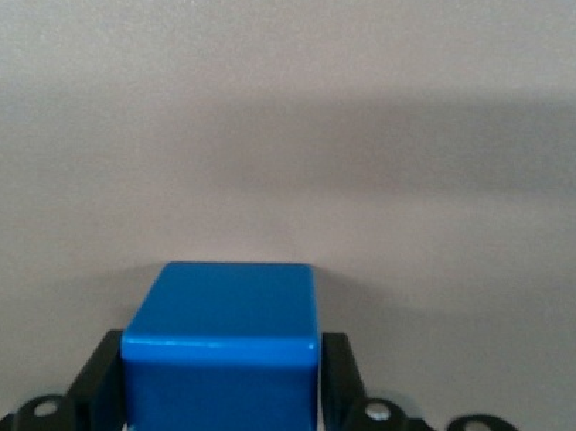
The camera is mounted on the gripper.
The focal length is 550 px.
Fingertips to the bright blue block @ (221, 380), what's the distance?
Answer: 3 centimetres
